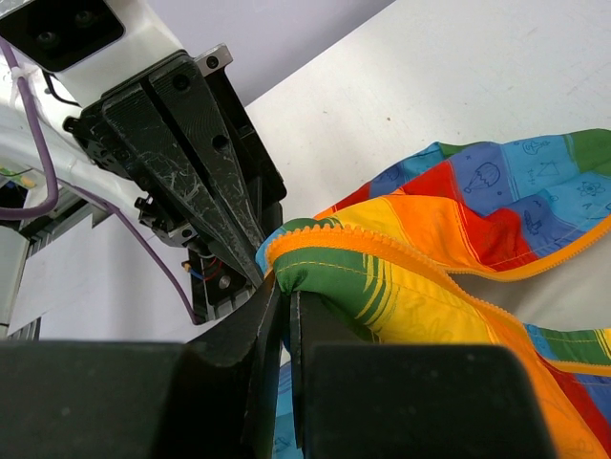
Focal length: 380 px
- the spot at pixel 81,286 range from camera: 731 millimeters
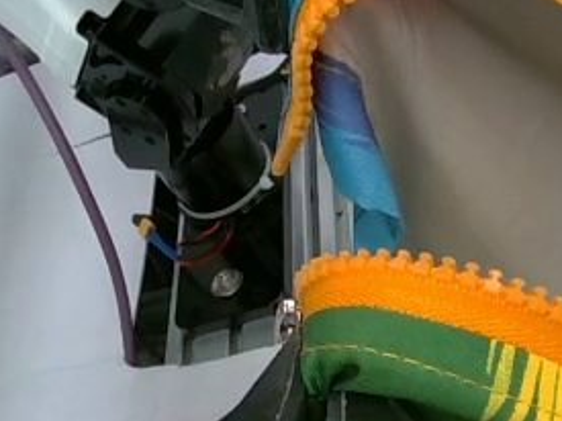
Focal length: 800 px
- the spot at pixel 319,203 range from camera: 490 millimeters
